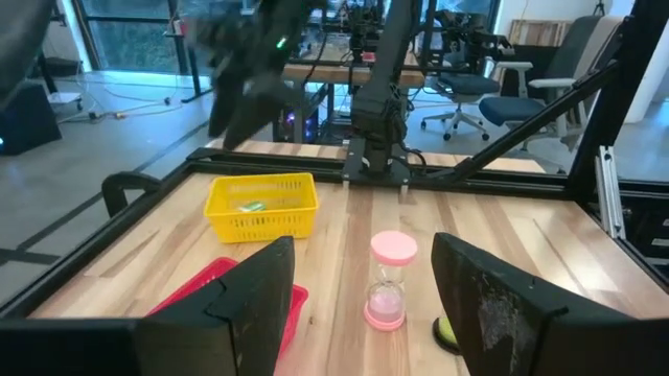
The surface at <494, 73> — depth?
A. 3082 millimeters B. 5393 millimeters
A
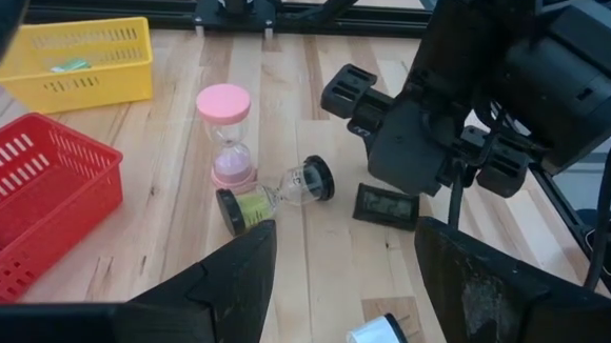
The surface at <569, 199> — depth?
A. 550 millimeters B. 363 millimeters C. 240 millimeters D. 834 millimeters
B
